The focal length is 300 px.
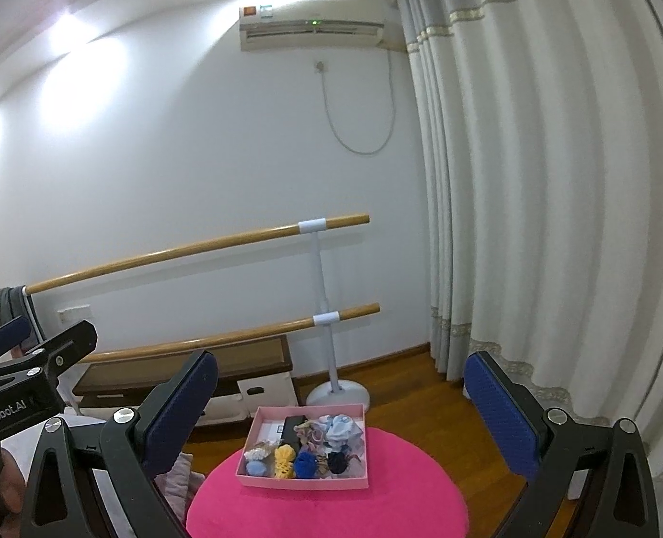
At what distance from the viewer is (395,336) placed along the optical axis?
1.896 metres

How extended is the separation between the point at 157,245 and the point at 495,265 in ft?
5.419

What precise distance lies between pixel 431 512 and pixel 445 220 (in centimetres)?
128.0

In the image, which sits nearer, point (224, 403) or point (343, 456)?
point (343, 456)

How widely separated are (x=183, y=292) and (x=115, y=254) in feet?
1.498

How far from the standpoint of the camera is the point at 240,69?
120.8 centimetres

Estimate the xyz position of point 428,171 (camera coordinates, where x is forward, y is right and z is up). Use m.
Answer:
(1.471, 0.515, 0.524)

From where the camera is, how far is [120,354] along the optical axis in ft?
4.013

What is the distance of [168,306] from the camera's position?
4.850 ft

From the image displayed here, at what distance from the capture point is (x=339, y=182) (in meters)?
1.485

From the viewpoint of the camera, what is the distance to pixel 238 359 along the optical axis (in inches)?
59.96

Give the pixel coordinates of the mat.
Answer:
(328, 525)

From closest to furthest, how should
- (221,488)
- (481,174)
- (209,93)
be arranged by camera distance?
(221,488), (481,174), (209,93)

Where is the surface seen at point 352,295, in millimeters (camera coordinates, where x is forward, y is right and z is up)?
(1708, 120, -153)

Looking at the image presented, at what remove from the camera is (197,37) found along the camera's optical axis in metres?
1.095

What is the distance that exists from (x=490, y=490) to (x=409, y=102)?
201.8 cm

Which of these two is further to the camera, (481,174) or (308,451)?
(481,174)

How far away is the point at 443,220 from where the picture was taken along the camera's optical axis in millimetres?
1405
